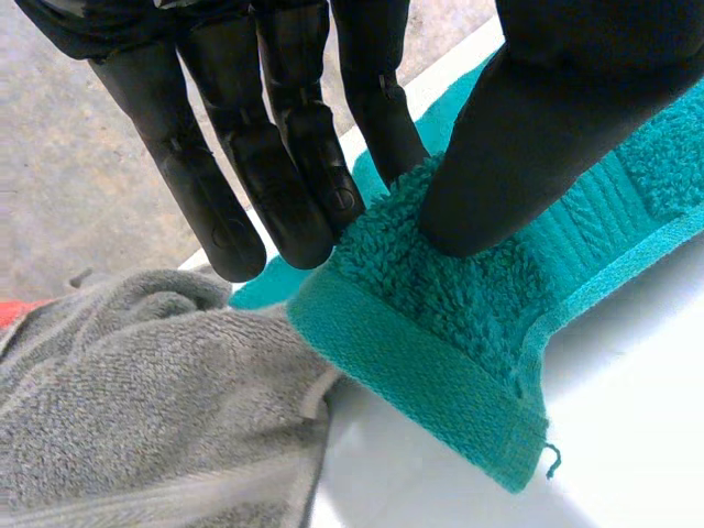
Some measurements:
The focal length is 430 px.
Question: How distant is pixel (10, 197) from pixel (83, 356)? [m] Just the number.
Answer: 0.453

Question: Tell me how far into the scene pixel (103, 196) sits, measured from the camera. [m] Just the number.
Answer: 0.577

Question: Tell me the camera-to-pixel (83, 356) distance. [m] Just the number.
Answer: 0.216

